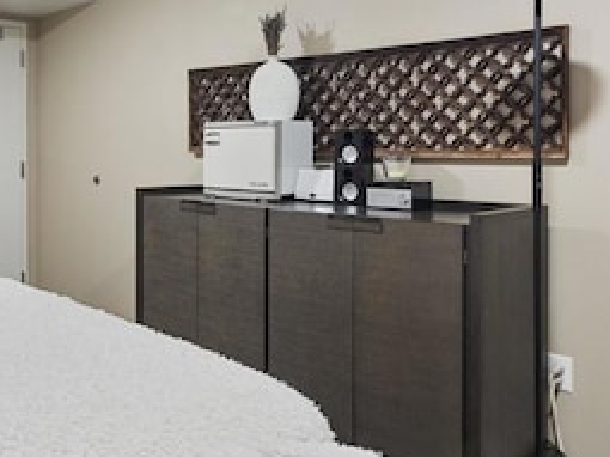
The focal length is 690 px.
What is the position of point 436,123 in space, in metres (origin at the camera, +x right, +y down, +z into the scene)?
(0.49, -0.43, 2.87)

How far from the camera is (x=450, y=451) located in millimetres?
2331

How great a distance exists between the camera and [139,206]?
3183mm

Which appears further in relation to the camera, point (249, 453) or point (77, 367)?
point (77, 367)

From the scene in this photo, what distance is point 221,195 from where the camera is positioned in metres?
3.09

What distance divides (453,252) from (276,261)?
70 centimetres

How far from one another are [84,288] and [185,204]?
76.0 inches

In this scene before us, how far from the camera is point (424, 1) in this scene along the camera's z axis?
9.47 ft

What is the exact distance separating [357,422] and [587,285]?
35.9 inches

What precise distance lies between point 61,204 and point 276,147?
2.37 metres

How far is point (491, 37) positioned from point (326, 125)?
32.2 inches

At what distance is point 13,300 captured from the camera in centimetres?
211

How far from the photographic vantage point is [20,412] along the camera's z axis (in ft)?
4.48

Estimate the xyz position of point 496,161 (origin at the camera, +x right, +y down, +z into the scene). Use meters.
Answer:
(0.68, -0.26, 2.75)

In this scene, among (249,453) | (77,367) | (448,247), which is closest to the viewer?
(249,453)

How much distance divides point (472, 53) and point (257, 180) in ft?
3.23

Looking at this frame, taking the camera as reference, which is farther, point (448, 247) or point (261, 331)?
point (261, 331)

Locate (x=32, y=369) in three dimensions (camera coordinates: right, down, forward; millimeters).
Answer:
(-649, 336, 1587)

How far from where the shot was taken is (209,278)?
292 centimetres

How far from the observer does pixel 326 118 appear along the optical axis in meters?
3.21

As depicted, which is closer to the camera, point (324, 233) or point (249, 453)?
point (249, 453)

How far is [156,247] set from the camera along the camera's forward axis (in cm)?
312

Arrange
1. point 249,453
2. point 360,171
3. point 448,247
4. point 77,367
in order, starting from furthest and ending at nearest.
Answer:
point 360,171
point 448,247
point 77,367
point 249,453
